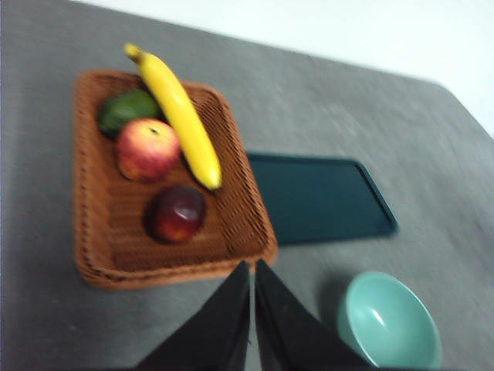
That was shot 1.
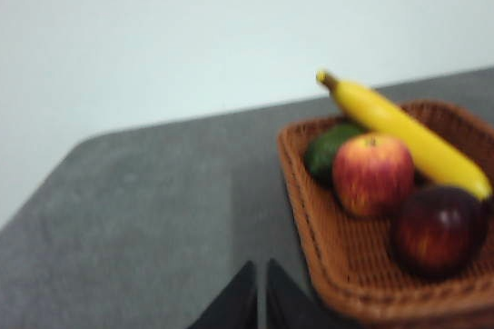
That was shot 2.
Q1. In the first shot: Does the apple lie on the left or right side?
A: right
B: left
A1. B: left

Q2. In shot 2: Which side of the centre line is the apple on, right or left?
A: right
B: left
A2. A: right

